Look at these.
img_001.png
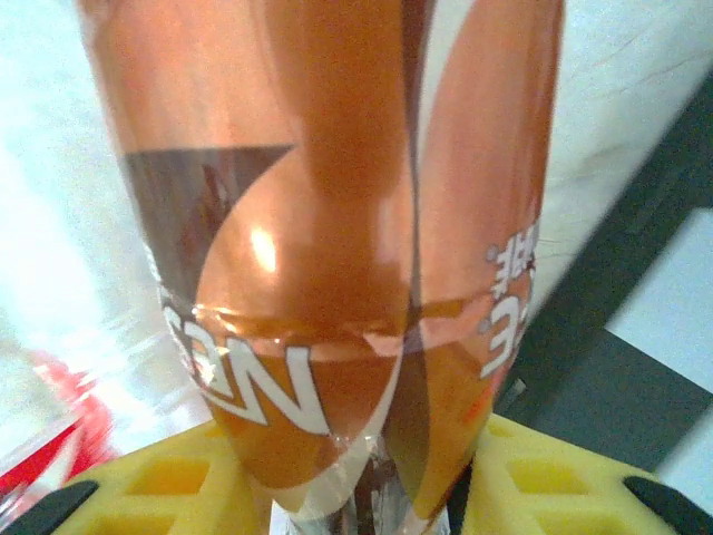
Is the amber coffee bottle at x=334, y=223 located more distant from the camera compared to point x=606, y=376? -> nope
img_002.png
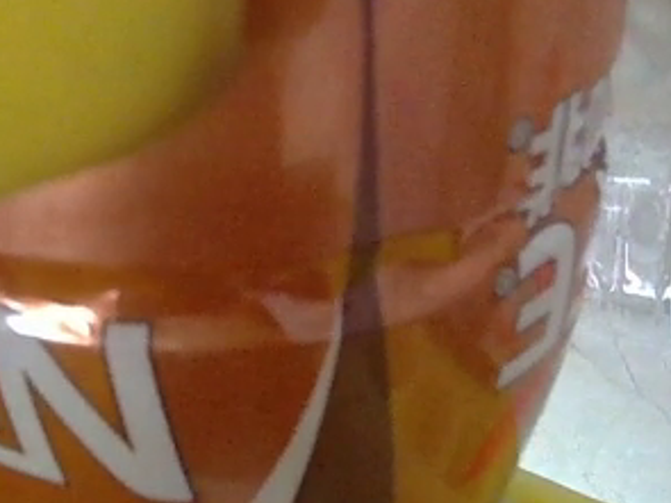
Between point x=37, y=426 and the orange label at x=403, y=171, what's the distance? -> approximately 2.7 cm
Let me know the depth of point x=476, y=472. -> approximately 6.6 cm
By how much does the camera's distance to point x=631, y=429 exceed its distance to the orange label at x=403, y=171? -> approximately 24.9 cm
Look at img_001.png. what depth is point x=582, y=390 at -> approximately 12.0 cm
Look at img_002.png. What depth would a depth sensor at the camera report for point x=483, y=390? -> approximately 6.1 cm
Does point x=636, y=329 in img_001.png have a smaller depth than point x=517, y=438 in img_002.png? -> nope
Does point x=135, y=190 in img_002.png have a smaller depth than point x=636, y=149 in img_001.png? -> yep
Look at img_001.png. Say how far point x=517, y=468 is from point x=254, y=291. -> approximately 5.0 cm
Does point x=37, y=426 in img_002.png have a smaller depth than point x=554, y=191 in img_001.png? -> yep
